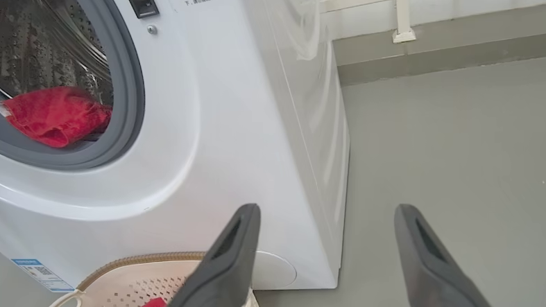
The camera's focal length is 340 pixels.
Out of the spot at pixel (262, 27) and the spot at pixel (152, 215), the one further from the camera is the spot at pixel (152, 215).
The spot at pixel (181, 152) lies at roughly 42 centimeters from the camera.
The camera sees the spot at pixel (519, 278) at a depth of 46 centimeters.
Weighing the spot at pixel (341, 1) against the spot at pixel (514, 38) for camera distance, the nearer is the spot at pixel (514, 38).
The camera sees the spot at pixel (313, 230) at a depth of 44 centimeters.
